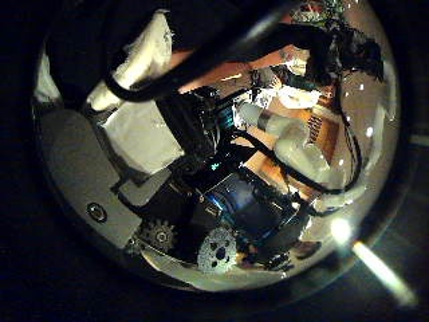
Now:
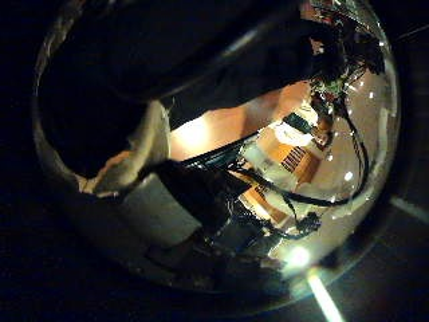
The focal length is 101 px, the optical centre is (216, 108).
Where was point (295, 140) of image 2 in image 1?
[302, 101]
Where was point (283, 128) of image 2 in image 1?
[285, 91]
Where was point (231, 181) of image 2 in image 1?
[235, 150]
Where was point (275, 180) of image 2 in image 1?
[280, 131]
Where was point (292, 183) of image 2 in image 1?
[303, 128]
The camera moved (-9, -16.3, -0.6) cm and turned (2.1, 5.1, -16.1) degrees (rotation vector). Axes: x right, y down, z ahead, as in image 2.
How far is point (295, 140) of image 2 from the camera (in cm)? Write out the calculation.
Match in image 1: (302, 101)
Lens distortion: too large to triangulate
Depth ≈ 97.0 cm
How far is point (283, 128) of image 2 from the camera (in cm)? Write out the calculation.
Match in image 1: (285, 91)
Lens distortion: too large to triangulate
Depth ≈ 100.0 cm
